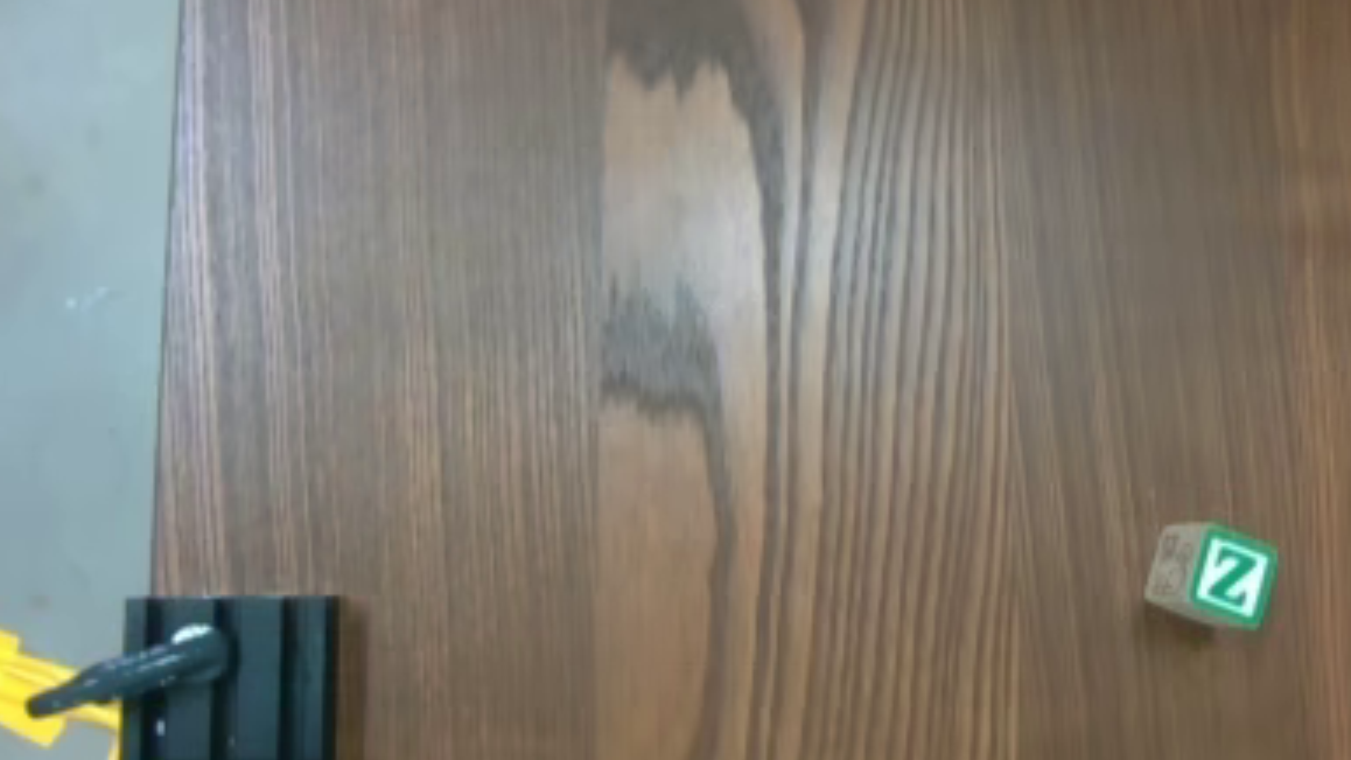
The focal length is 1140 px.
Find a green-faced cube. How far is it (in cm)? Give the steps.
Location: (1212, 576)
Edges: (1155, 555), (1268, 593)
Size in the image = sqrt((1268 - 1155)^2 + (593 - 555)^2) = 119 px
Physical size ≈ 4.0 cm
Distance from the camera = focal length * physical size / size in the image = 1140 * 4.0 / 119 = 38.3 cm
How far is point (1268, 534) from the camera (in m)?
0.437
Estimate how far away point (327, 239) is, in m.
0.389
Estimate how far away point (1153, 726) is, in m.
0.420
